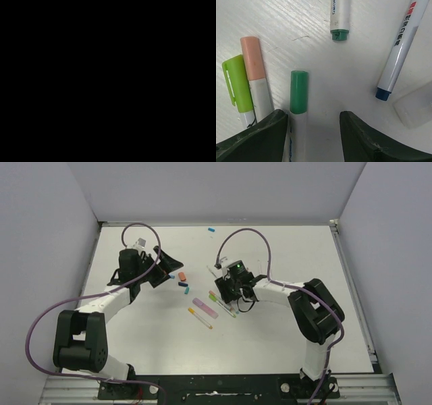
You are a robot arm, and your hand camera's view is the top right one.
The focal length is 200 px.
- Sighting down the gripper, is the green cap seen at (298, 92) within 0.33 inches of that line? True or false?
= false
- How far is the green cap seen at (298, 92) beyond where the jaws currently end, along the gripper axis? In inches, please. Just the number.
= 0.3
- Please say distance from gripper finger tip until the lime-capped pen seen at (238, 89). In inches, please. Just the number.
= 2.3
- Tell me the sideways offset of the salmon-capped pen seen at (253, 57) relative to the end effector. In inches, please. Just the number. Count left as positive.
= 1.6
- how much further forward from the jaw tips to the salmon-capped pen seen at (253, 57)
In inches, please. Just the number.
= 0.9
